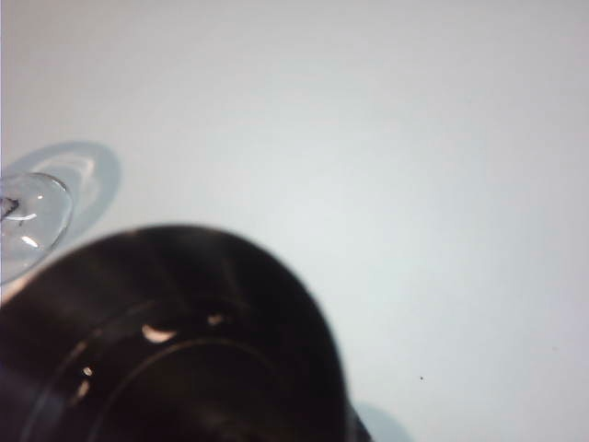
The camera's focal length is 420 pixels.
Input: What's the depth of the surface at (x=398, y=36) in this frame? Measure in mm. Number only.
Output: 291
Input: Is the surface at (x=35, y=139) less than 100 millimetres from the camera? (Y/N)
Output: N
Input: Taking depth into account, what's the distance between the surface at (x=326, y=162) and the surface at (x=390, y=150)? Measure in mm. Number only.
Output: 35
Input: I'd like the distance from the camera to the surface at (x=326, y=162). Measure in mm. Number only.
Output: 227
